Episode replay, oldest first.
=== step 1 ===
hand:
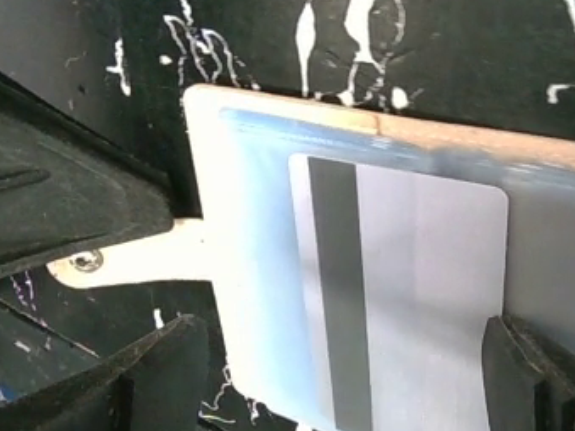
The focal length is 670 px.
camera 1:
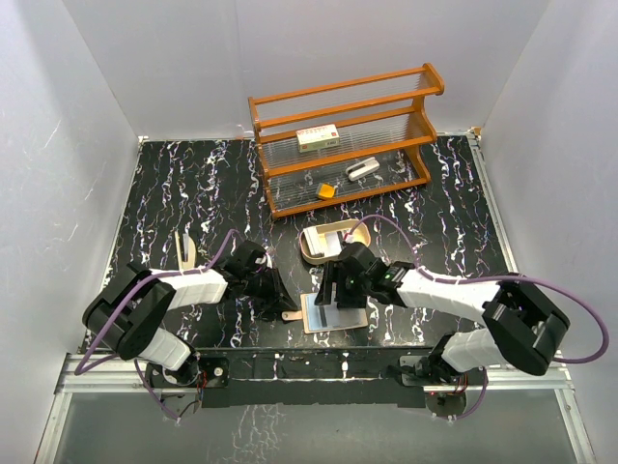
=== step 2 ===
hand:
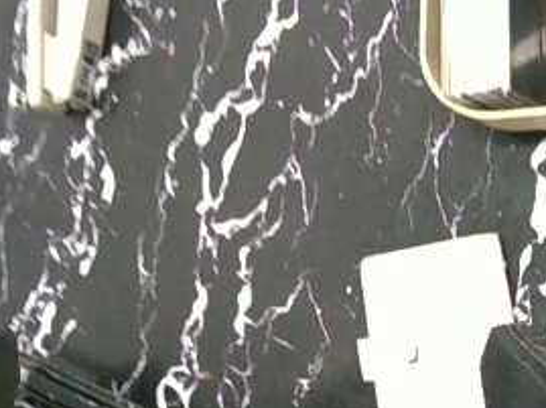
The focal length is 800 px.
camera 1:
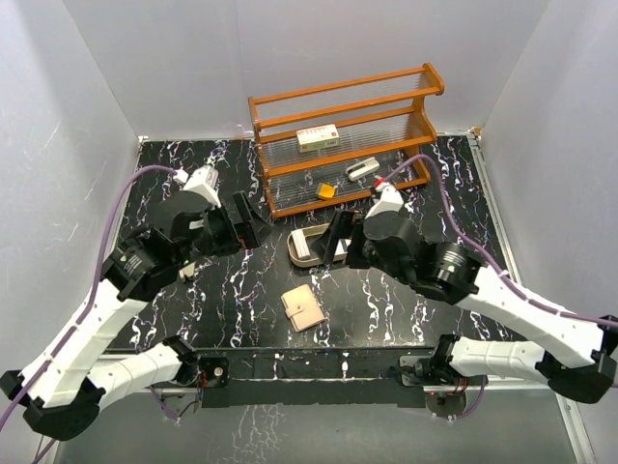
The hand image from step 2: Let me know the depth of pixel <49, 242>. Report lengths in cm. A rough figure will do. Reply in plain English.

It's 58 cm away.

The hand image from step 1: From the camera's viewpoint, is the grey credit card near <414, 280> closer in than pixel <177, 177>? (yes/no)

yes

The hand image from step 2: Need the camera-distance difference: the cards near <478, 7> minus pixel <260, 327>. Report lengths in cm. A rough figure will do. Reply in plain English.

About -12 cm.

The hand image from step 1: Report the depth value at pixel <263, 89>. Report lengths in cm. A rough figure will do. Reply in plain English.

It's 17 cm away.

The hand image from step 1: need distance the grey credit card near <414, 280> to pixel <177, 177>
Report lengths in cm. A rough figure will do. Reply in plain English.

About 8 cm apart.

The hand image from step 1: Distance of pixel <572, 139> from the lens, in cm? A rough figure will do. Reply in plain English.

Approximately 13 cm.

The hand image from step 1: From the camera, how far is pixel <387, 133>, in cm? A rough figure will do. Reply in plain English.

It's 15 cm away.

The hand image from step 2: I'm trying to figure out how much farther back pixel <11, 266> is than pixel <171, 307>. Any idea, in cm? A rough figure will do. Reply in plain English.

The gap is 9 cm.

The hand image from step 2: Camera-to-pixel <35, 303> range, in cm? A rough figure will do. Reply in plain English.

58 cm from the camera.

